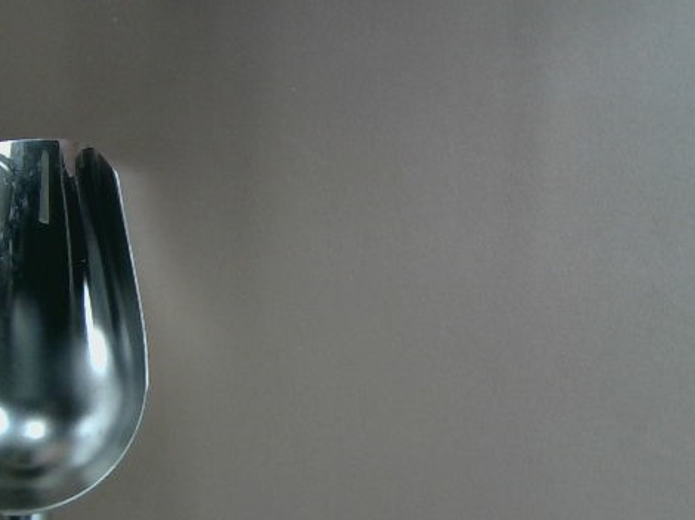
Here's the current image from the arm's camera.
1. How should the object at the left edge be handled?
Grip it firmly, since its smooth surface could slip.
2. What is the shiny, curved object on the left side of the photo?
It looks like a metal scoop.
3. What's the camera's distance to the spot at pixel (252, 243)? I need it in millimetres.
295
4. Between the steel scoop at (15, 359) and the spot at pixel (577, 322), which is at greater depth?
spot at pixel (577, 322)
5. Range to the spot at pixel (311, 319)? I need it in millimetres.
301
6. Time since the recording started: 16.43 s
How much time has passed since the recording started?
16.43 s
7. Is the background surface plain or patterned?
Plain.
